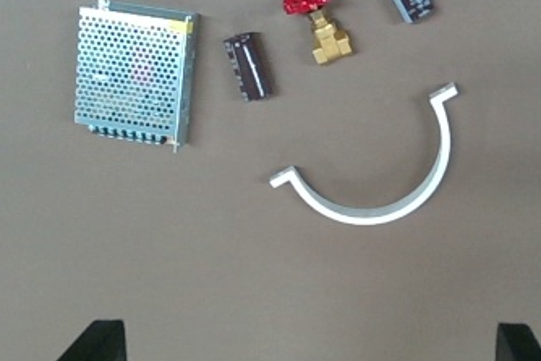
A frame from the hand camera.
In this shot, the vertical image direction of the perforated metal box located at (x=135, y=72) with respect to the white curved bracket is up.
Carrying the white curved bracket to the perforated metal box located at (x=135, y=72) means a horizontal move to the left in the frame.
